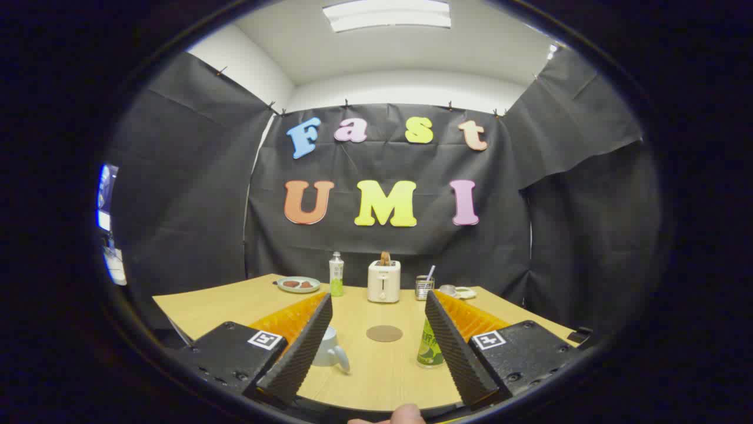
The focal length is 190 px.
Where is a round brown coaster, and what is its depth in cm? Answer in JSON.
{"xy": [384, 334], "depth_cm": 40.6}
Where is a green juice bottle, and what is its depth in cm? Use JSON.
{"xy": [430, 350], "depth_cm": 23.7}
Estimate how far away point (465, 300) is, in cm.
63.5
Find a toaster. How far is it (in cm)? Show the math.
Location: (384, 281)
Endpoints: (367, 281), (399, 281)
Span in the image = 399 - 367 = 32 px
Physical span ≈ 12.2 cm
Distance from the camera = focal length · physical span / span in the image = 190 · 12.2 / 32 = 72.4 cm
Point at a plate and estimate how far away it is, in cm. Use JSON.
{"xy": [298, 284], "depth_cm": 75.6}
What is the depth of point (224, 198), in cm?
85.9
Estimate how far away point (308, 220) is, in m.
1.04
